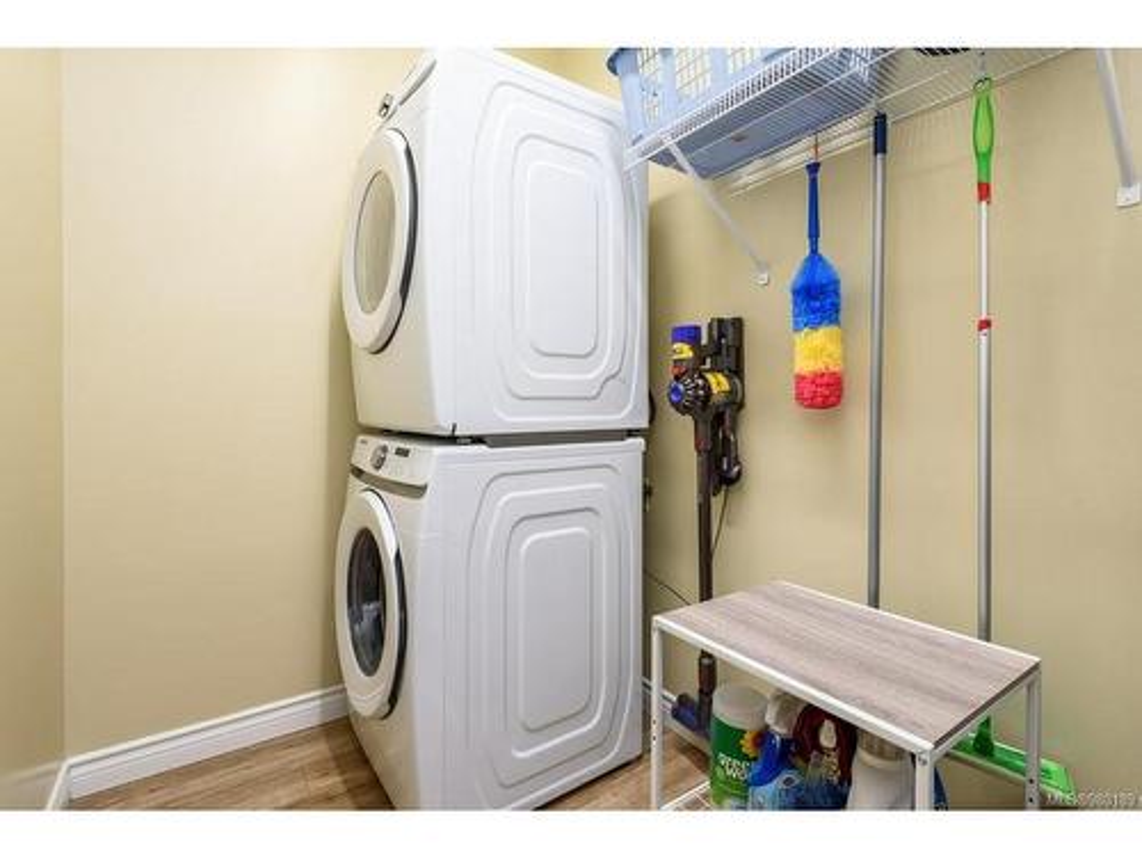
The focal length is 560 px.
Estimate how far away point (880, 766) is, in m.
0.961
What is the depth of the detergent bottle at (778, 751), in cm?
115.0
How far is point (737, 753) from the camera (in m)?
1.273
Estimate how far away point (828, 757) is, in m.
1.098
